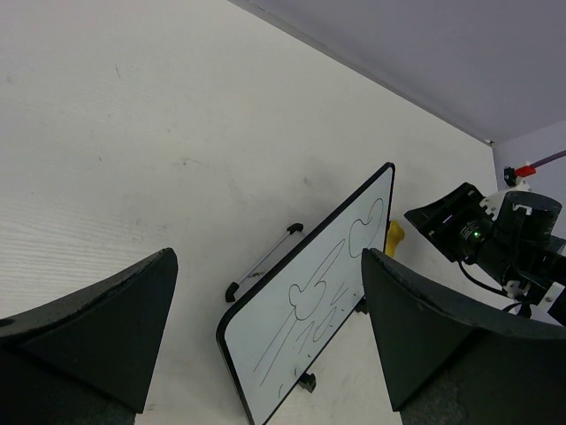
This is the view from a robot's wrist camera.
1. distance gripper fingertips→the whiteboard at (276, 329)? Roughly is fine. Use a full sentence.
The gap from the gripper tips to the whiteboard is around 21 cm.
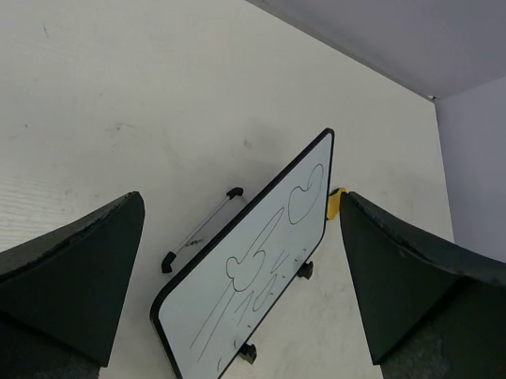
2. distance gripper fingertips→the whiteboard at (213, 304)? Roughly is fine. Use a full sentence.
The gap from the gripper tips to the whiteboard is around 23 cm.
